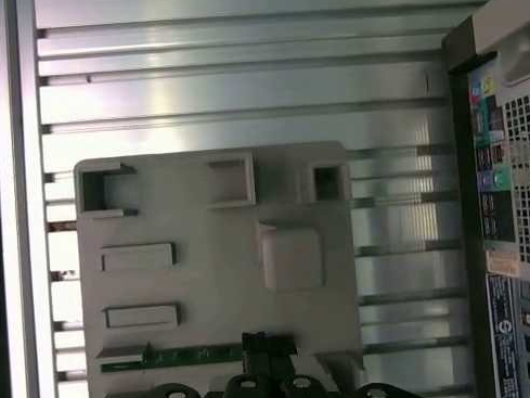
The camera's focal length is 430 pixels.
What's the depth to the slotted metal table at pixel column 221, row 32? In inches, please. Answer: about 13.8 inches
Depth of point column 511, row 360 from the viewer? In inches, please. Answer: about 13.6 inches
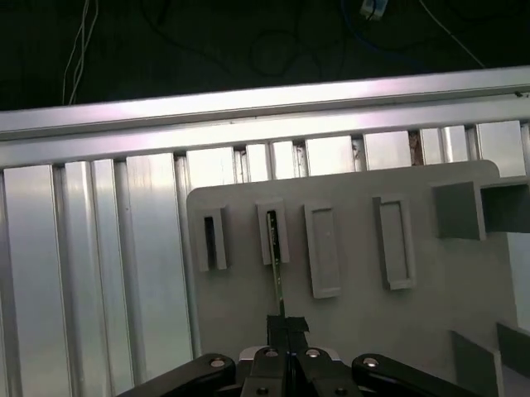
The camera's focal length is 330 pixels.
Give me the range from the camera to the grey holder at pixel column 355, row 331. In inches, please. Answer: about 8.3 inches
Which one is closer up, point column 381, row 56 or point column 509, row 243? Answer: point column 509, row 243
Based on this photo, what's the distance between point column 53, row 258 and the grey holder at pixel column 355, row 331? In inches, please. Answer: about 7.9 inches
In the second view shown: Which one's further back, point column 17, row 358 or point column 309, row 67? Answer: point column 309, row 67
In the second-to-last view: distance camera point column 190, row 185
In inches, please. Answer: about 13.3 inches
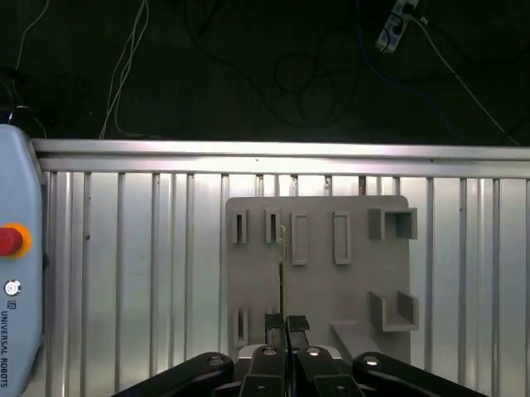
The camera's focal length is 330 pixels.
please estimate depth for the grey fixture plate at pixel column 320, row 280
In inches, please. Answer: about 14.6 inches
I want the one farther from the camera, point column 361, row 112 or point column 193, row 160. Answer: point column 361, row 112
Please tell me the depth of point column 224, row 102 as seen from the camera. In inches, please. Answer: about 47.6 inches
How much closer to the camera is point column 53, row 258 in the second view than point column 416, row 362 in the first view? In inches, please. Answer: 5.8 inches
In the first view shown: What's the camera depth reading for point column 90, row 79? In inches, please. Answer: about 13.5 inches
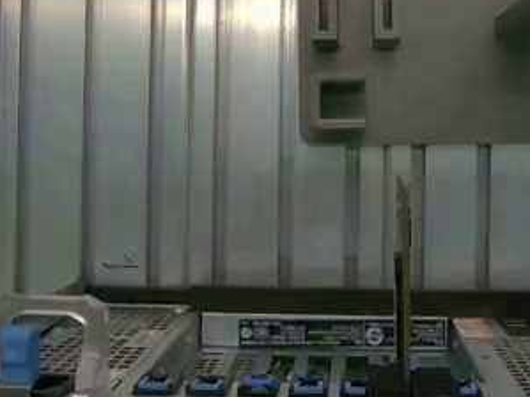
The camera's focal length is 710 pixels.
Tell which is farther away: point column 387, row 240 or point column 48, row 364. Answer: point column 387, row 240
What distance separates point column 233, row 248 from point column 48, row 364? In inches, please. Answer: about 5.6 inches
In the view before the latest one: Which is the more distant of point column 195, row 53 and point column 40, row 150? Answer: point column 195, row 53
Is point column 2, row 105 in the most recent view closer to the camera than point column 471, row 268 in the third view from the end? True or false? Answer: false
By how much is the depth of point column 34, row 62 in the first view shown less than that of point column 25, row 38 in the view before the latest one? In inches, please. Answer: 34.8 inches
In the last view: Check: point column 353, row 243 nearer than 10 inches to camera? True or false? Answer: false
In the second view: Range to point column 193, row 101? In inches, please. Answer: about 8.6 inches
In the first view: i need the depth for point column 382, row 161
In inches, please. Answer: about 14.1 inches
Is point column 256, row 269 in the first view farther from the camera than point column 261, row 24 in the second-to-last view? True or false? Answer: false
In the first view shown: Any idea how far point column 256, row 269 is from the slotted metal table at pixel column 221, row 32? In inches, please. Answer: about 7.7 inches
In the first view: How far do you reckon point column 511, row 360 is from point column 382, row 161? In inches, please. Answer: about 7.2 inches
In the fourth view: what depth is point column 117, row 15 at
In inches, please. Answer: about 17.0 inches
